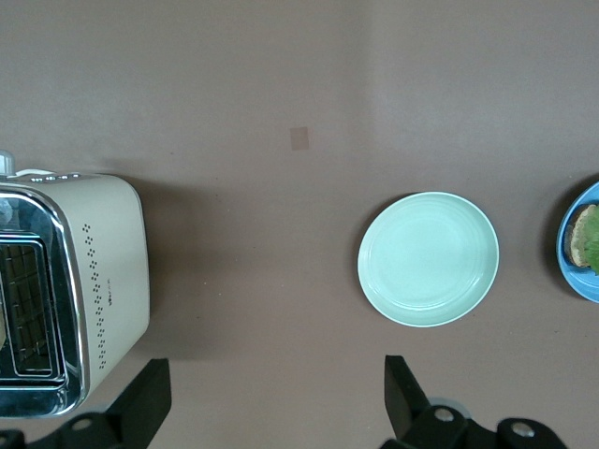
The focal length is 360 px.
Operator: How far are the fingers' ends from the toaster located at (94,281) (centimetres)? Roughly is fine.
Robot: 30
